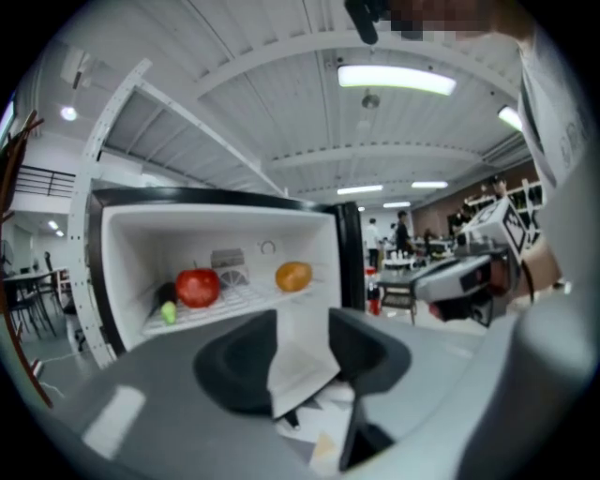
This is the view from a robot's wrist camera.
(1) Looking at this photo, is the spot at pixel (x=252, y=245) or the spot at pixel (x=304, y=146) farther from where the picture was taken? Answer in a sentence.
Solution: I think the spot at pixel (x=304, y=146).
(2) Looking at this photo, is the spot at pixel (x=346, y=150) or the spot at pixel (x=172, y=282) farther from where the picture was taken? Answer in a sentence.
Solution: I think the spot at pixel (x=346, y=150).
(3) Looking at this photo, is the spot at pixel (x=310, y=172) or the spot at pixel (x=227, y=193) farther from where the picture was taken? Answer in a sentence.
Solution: I think the spot at pixel (x=310, y=172).
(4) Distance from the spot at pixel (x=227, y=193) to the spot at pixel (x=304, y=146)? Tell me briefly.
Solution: Estimated: 2.65 meters.
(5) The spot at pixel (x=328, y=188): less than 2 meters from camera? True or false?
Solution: false
